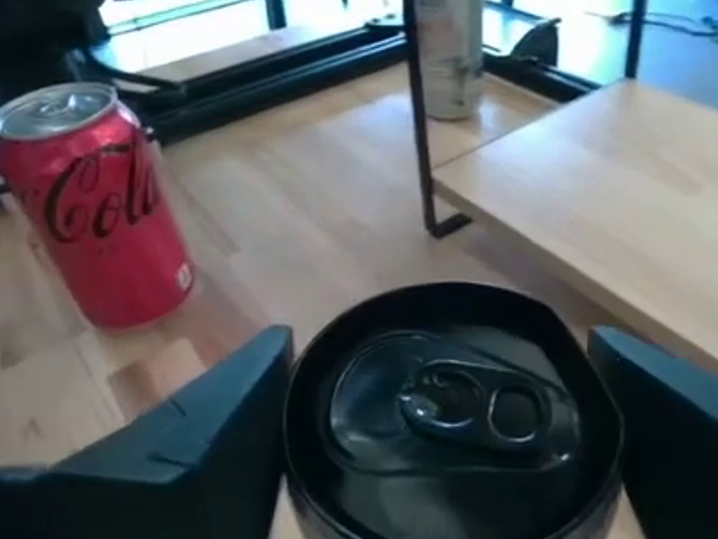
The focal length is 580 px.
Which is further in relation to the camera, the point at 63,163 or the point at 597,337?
the point at 63,163

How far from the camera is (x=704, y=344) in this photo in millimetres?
232

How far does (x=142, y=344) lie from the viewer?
1.084 feet

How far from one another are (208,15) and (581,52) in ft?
6.719

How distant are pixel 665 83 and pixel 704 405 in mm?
2722

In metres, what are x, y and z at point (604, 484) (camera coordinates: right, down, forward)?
(0.035, 0.031, 0.082)

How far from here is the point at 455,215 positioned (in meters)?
0.378

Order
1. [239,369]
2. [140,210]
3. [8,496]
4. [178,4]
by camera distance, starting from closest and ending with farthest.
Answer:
[8,496], [239,369], [140,210], [178,4]

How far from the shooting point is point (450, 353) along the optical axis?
0.103 m

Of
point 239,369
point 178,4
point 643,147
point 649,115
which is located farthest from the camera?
point 178,4

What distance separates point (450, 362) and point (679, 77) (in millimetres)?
2789

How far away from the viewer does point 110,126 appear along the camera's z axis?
276mm

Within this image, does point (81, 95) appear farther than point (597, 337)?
Yes

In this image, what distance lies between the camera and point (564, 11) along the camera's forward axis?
307.4 centimetres

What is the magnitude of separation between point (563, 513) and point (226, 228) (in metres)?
0.350

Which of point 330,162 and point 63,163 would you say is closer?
point 63,163

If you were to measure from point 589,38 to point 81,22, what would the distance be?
9.472 feet

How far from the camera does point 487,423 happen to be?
8.9 cm

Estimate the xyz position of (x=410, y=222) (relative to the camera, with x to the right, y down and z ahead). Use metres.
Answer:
(0.036, -0.031, 0.388)

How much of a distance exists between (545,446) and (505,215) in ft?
0.768

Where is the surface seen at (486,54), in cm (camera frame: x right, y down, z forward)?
(12.5, -21.1, 55.4)

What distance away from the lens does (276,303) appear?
34.3cm

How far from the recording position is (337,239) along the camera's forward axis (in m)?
0.383
